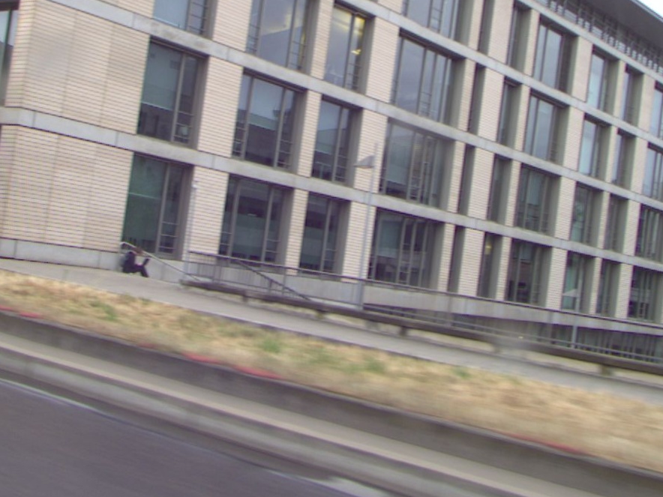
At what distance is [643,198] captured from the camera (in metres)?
46.3

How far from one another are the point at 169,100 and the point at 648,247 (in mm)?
34724

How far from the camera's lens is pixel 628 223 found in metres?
45.3

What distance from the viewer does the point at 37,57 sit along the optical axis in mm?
20854

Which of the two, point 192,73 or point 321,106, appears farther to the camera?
point 321,106

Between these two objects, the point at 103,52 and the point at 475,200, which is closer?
the point at 103,52

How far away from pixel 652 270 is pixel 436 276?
21.0m

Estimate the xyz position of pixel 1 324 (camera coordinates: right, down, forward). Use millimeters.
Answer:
(-3368, 753, 7327)

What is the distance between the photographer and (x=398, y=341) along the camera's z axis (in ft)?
50.8

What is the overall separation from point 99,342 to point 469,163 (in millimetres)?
30132

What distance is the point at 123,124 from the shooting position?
22.8 meters

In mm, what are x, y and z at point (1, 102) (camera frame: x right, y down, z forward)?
(-10052, -4281, 21752)

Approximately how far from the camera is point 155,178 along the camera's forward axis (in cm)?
2460

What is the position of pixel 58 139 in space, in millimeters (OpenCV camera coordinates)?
(-8144, -3138, 21455)

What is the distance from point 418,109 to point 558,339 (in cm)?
1965

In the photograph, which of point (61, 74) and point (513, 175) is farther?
point (513, 175)

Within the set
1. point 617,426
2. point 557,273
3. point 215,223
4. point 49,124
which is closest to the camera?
point 617,426

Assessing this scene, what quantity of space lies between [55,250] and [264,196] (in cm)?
968

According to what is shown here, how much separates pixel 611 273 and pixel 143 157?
31.8 meters

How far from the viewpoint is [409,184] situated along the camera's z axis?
3268 cm

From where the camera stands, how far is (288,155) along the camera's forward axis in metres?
32.6

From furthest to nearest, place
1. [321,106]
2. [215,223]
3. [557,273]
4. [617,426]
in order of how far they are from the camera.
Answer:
[557,273], [321,106], [215,223], [617,426]

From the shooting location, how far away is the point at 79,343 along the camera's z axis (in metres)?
6.80
